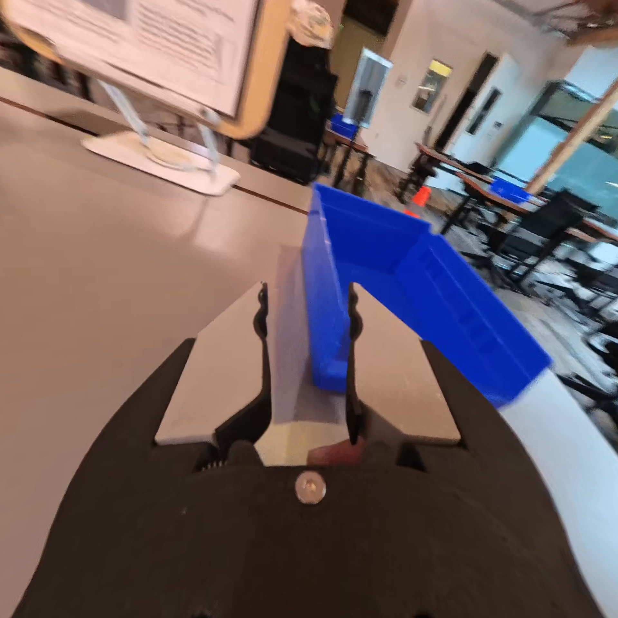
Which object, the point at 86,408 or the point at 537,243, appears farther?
the point at 537,243

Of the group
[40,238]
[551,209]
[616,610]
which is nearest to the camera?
[616,610]

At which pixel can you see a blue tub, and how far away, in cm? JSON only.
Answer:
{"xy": [508, 193], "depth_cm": 241.3}

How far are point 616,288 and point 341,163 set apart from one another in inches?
125.99

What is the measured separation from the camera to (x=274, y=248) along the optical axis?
410mm

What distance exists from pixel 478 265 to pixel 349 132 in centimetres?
208.3

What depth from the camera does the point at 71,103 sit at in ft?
1.771

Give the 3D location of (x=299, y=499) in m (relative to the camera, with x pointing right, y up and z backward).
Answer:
(-0.002, -0.036, -0.049)

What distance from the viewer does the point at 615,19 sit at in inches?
156.69

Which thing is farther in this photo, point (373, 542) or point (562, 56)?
point (562, 56)

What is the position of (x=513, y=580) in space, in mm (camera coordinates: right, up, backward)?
(31, -41, -39)

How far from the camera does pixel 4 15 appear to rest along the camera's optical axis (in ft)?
1.064

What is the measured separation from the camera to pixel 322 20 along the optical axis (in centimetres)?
139.5

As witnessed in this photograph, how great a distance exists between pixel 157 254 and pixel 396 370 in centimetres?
32.3

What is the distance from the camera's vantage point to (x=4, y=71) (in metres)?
0.542

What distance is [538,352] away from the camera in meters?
0.248

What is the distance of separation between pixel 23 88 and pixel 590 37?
7.642m

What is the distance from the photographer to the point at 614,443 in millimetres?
1554
